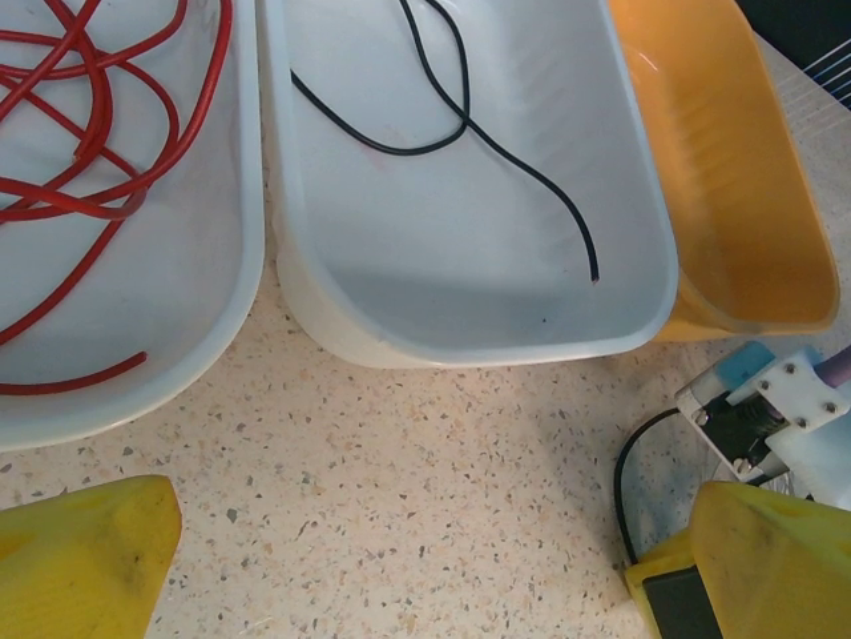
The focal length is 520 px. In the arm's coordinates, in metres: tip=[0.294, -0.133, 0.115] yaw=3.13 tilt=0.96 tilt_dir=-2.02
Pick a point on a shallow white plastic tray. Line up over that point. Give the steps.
Shallow white plastic tray: pixel (442, 258)
Where the gripper would land: (277, 509)
Offset right in the image ≈ 0.061 m
Offset up in the image ≈ 0.109 m
Image right, in the arm's axes = (cos(yaw), sin(yaw)) = (cos(3.13), sin(3.13)) = (-1.000, 0.012)
Image up, in the arm's axes = (-sin(yaw), cos(yaw)) = (-0.012, -1.000)
Move = offset right · image right + offset up · image up = 0.061 · (-1.000, 0.012) + 0.109 · (-0.012, -1.000) = (-0.062, -0.108) m
Goal = tip + move = (0.294, -0.133) + (-0.062, -0.108) = (0.232, -0.241) m
Length of the move = √((-0.062)² + (-0.108)²) = 0.125 m
Lined up already (within 0.02 m)? 0.125 ≥ 0.02, so no
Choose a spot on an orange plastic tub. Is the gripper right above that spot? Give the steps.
Orange plastic tub: pixel (758, 269)
Where the gripper would land: (277, 509)
Offset right in the image ≈ 0.280 m
Offset up in the image ≈ 0.146 m
Image right, in the arm's axes = (cos(yaw), sin(yaw)) = (cos(3.13), sin(3.13)) = (-1.000, 0.012)
Image up, in the arm's axes = (-sin(yaw), cos(yaw)) = (-0.012, -1.000)
Move = offset right · image right + offset up · image up = 0.280 · (-1.000, 0.012) + 0.146 · (-0.012, -1.000) = (-0.282, -0.143) m
Goal = tip + move = (0.294, -0.133) + (-0.282, -0.143) = (0.012, -0.276) m
Length of the move = √((-0.282)² + (-0.143)²) = 0.316 m
Lined up (within 0.02 m)? 0.316 ≥ 0.02, so no
